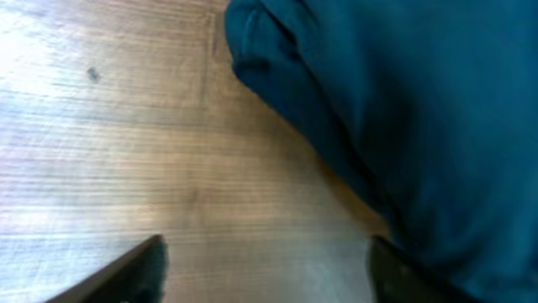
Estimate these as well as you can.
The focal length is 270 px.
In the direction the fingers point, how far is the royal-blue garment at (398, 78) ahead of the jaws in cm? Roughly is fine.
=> around 5 cm
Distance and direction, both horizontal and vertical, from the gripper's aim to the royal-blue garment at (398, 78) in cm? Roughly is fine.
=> right 6 cm, up 5 cm
